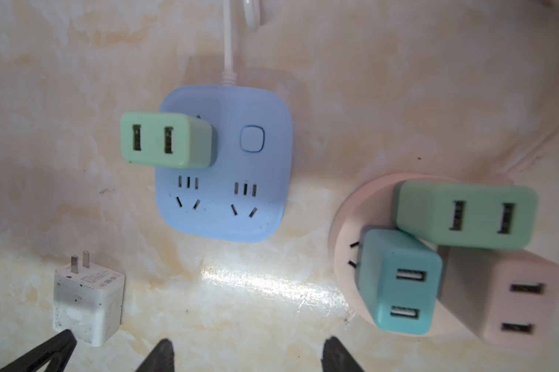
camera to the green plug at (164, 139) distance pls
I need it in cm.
Approx. 12.7 cm
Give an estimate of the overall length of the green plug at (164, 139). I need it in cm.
Approx. 4.9 cm
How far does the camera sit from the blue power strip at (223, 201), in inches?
Approx. 6.8 in
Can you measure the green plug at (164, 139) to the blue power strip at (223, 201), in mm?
Approx. 60 mm
